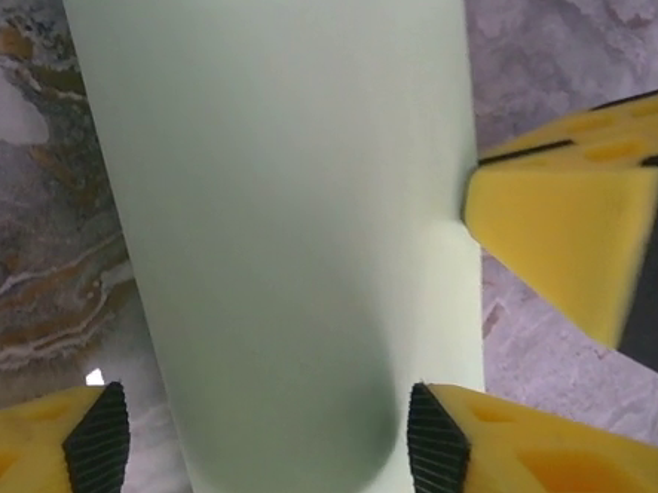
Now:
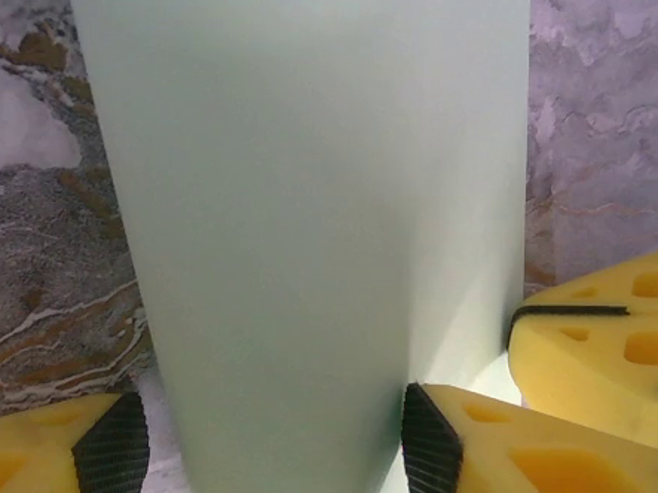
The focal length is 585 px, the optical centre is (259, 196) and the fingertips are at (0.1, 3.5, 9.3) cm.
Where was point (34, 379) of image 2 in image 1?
[14, 340]
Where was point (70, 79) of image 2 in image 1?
[37, 67]
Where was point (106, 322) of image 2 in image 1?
[76, 285]
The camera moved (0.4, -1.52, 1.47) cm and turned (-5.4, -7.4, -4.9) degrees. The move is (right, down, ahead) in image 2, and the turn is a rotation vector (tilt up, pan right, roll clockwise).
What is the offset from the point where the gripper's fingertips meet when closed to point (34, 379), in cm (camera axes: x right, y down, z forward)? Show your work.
Match in image 1: (14, 340)
Lens distortion: small
With the camera's turn undone = (14, 340) rotated by (5.4, 7.4, 4.9) degrees = (94, 261)
Shift in y = 261 - 379 = -118 px
Pixels from centre = 261 - 196 = 65 px
Depth = (focal length × move down - pixels from centre × move ahead) / shift = (585 × (-1.52) - 65 × 1.47) / (-118) = (-889.2 - 95.55) / (-118) = -984.75 / (-118) = 8.3 cm
Right of the camera = (x - centre x) × depth / focal length = (34 - 259) × 8.3 / 585 = -3.2 cm
Down from the camera = (y - centre y) × depth / focal length = (379 - 196) × 8.3 / 585 = 2.6 cm
From the fingertips = (right, down, depth) - fingertips = (-3.2, 2.6, 8.3) - (0.1, 3.5, 9.3) = (-3.3, -0.9, -1.0) cm
If I closed now, would that point be between the fingertips? maybe
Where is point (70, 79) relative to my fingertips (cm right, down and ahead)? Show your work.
Match in image 1: (37, 67)
Lens distortion: small
With the camera's turn undone = (37, 67) rotated by (5.4, 7.4, 4.9) degrees = (129, -1)
Shift in y = -1 - 79 = -80 px
Pixels from centre = -1 - 196 = -197 px
Depth = (focal length × move down - pixels from centre × move ahead) / shift = (585 × (-1.52) - (-197) × 1.47) / (-80) = (-889.2 - (-289.59)) / (-80) = -599.61 / (-80) = 7.5 cm
Right of the camera = (x - centre x) × depth / focal length = (70 - 259) × 7.5 / 585 = -2.4 cm
Down from the camera = (y - centre y) × depth / focal length = (79 - 196) × 7.5 / 585 = -1.5 cm
From the fingertips = (right, down, depth) - fingertips = (-2.4, -1.5, 7.5) - (0.1, 3.5, 9.3) = (-2.5, -5.0, -1.8) cm
If I closed now, would that point be between the fingertips? no
